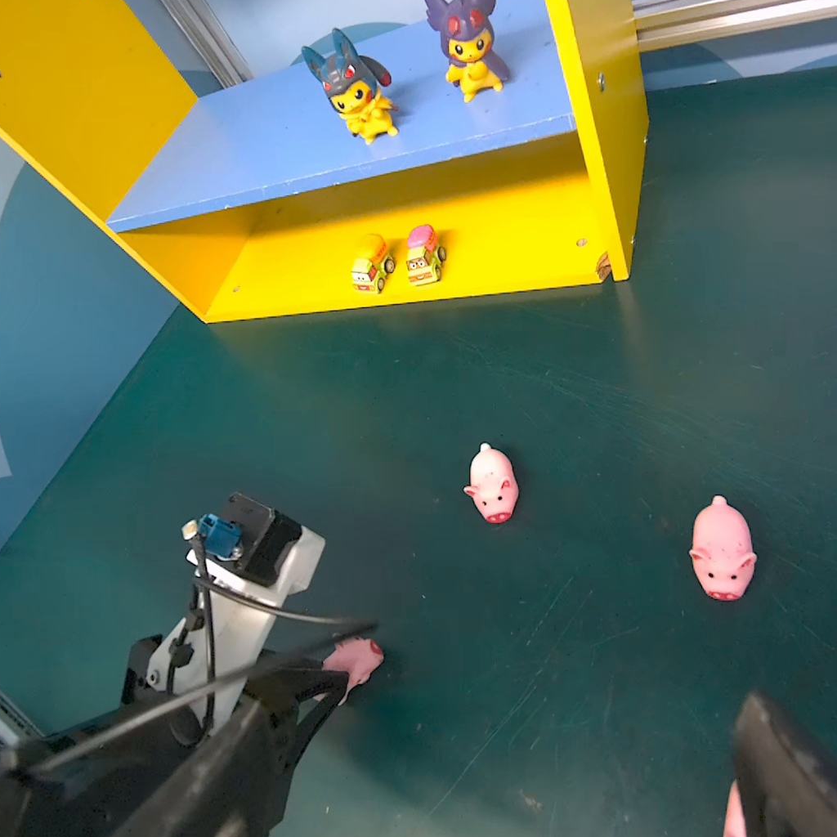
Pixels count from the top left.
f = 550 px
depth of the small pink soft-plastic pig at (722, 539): 0.306 metres
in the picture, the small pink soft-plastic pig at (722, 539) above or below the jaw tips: above
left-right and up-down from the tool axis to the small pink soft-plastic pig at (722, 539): right by 0.130 metres, down by 0.102 metres
